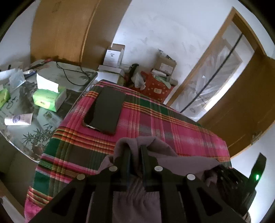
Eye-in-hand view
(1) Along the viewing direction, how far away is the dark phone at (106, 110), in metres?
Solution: approx. 0.254 m
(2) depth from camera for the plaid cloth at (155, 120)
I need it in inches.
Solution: approx. 12.5 in
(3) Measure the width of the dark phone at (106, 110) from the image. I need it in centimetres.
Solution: approx. 7.5 cm
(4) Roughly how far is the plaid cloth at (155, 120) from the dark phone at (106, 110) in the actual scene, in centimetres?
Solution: approx. 14.6 cm
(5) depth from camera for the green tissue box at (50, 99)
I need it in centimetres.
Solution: approx. 27.8 cm
